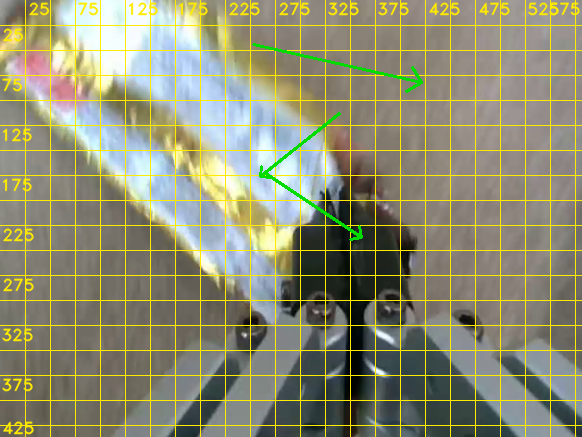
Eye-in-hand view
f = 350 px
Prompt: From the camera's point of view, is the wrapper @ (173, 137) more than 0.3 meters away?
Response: no

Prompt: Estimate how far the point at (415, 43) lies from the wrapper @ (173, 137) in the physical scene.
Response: 0.137 meters

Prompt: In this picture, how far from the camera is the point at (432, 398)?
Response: 0.078 meters

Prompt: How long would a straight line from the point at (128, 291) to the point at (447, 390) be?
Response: 0.130 meters

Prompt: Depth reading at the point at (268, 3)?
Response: 0.182 meters

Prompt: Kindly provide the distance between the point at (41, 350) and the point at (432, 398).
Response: 0.146 meters

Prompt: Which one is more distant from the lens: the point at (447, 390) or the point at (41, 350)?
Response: the point at (41, 350)

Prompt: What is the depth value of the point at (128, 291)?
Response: 0.152 meters

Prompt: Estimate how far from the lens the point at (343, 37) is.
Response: 0.186 meters

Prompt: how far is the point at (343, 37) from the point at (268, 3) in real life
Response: 0.042 meters

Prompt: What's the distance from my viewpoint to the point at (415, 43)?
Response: 0.194 meters

